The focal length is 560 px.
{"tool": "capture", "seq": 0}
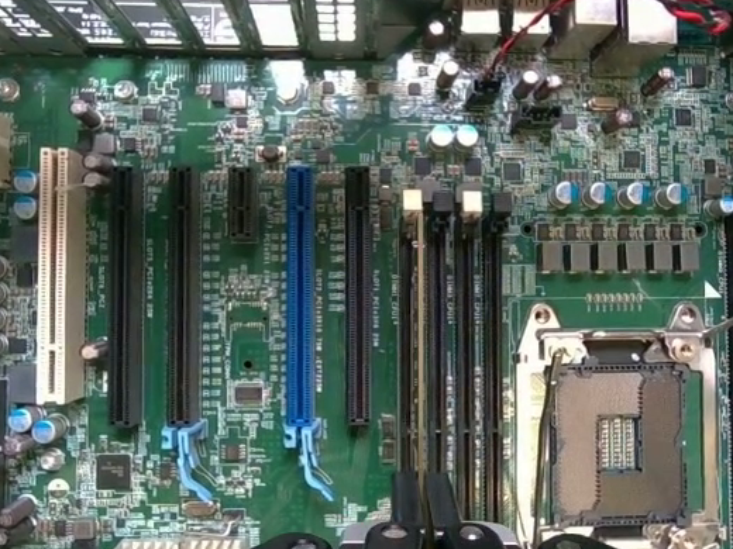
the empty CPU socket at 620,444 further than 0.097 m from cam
yes

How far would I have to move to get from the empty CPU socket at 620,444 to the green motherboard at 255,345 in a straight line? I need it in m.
0.139

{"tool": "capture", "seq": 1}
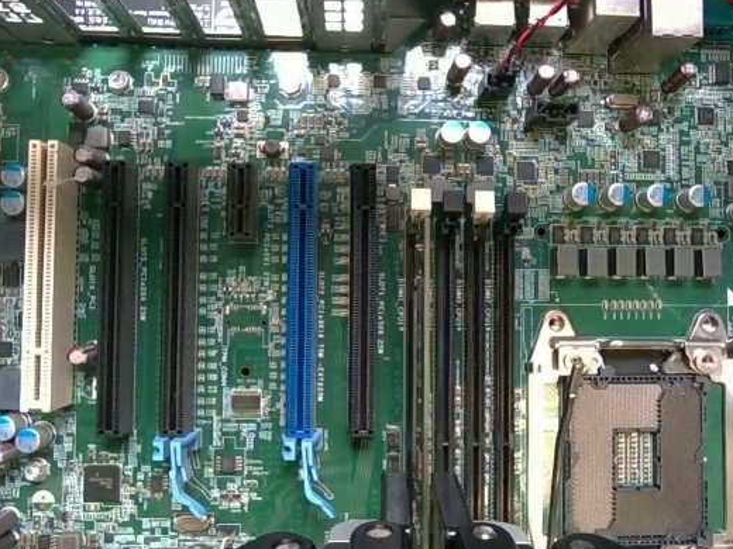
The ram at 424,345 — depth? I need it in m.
0.188

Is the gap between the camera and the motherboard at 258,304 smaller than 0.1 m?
no

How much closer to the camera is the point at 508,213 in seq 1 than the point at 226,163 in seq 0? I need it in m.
0.027

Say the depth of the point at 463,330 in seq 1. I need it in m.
0.192

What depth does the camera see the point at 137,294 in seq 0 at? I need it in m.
0.200

